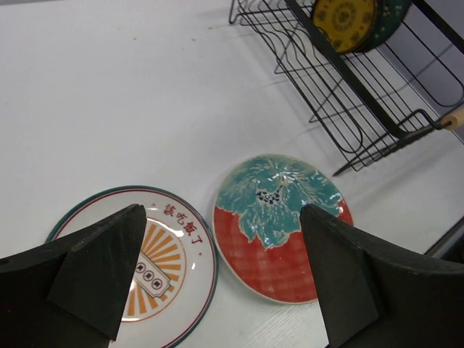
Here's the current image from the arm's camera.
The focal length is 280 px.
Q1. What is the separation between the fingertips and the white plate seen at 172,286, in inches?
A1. The separation between the fingertips and the white plate seen at 172,286 measures 9 in.

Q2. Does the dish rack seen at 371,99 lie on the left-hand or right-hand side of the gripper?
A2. The dish rack seen at 371,99 lies to the gripper's right.

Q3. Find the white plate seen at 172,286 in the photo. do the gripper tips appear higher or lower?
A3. The gripper tips are higher in the photo.

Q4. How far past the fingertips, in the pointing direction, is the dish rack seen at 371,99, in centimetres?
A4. The forward offset of the dish rack seen at 371,99 from the gripper's fingertips along the tool axis is 22 cm.

